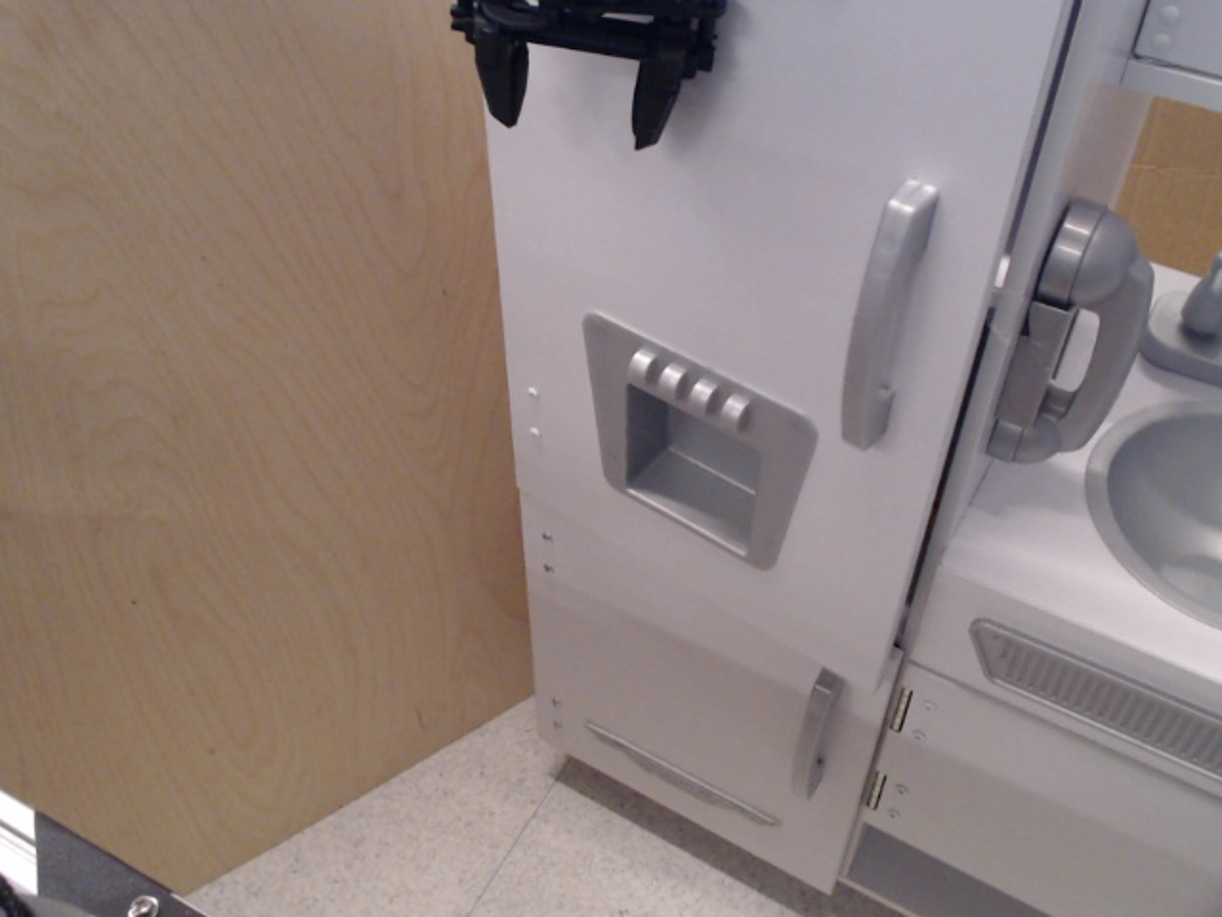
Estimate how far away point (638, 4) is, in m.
0.426
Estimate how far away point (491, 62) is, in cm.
44.7
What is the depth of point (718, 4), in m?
0.429
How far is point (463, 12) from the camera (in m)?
0.441
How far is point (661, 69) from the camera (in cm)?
44.0
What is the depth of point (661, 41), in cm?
43.8
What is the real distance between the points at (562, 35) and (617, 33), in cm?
2.1
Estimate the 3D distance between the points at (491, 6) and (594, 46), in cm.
4.2
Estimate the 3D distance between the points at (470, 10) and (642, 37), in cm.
6.6
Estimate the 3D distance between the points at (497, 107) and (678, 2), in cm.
8.7
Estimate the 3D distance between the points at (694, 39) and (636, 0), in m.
0.030
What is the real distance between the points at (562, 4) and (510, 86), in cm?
4.6
